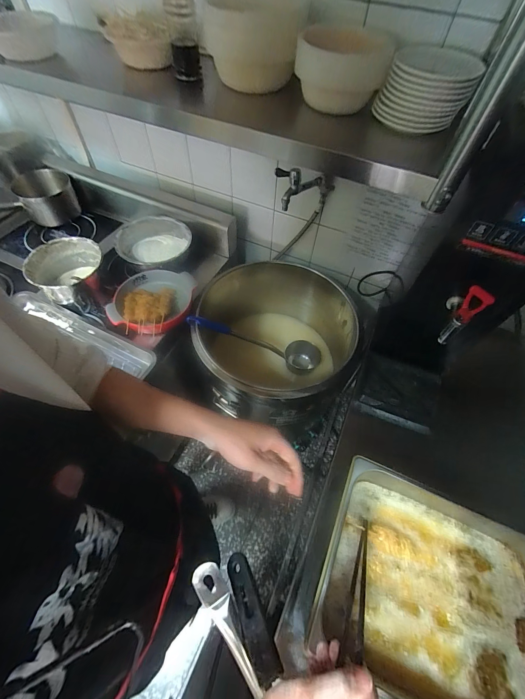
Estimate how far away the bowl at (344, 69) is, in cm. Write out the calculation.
Opposite edges: (294, 68), (389, 68)
Real size: about 17.3 cm
Apparent size = 389 - 294 = 95 px
Focal length: about 300 px
Depth = focal length * real size / apparent size = 300 * 17.3 / 95 = 54.6 cm
